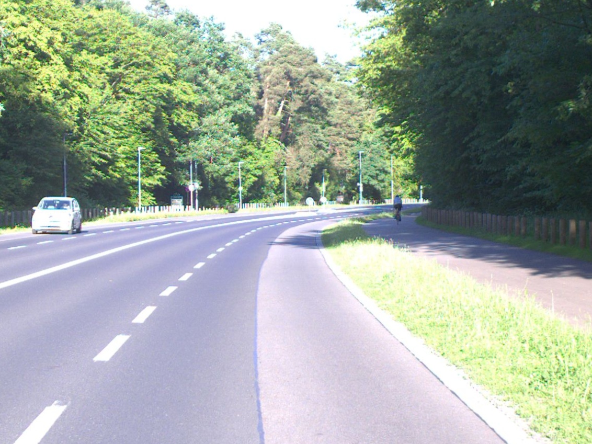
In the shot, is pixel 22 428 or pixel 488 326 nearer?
pixel 22 428

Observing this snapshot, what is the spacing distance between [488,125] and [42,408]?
66585mm

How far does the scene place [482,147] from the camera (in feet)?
226

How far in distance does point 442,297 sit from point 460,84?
41.5 metres

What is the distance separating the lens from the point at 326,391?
13.9m

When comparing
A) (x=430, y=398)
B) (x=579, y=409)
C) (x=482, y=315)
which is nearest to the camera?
(x=579, y=409)

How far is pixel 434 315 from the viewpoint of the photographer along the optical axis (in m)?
22.3

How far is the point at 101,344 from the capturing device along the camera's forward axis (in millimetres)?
17697

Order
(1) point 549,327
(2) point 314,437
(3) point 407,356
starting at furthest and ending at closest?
(1) point 549,327 > (3) point 407,356 > (2) point 314,437

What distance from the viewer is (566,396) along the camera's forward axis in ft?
44.5

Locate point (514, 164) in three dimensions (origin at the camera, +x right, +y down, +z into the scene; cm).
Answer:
(795, -209, 6565)

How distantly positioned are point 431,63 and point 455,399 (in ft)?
206

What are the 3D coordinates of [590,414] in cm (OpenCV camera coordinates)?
(201, 131, 1231)

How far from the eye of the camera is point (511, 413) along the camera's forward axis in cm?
1278

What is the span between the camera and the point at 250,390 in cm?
1394

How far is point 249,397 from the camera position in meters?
13.4

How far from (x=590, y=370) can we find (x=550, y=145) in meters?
41.4

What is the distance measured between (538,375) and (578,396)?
155 cm

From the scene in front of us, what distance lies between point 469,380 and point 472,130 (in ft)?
207

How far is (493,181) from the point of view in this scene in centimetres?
7260

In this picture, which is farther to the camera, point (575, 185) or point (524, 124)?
point (524, 124)

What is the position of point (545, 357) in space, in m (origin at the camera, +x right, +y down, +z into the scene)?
(2.27, 1.23, 16.42)

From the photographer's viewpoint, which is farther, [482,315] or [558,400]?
[482,315]
